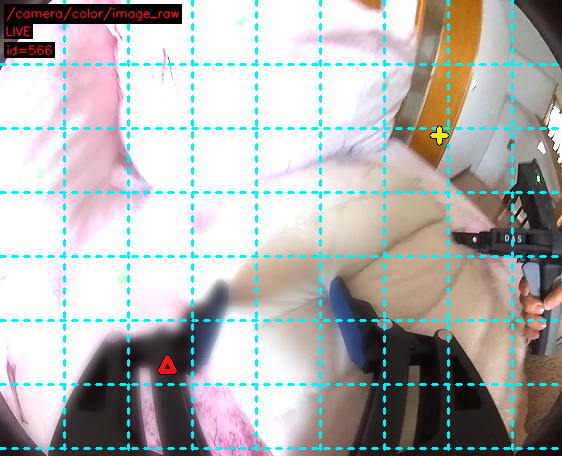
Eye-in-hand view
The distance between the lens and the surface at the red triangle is 5.3 cm.
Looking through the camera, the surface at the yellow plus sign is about 111.9 cm away.
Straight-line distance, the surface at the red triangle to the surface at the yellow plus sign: 173.2 cm.
